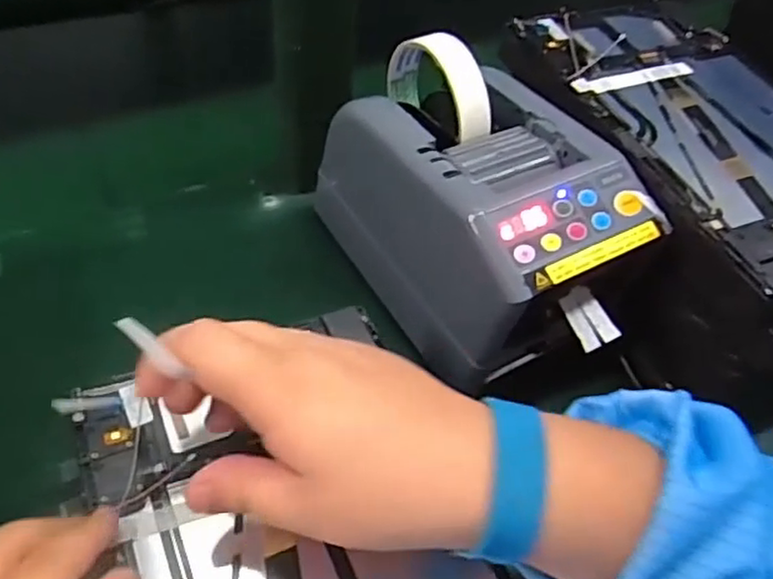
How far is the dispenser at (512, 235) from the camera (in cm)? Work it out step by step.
Edges: (397, 44), (614, 339)
Actual span ≈ 21.8 cm
Span in the image = √((614 - 397)² + (339 - 44)²) = 366 px
Focal length ≈ 660 px
Distance from the camera = focal length · actual span / span in the image = 660 · 21.8 / 366 = 39.3 cm
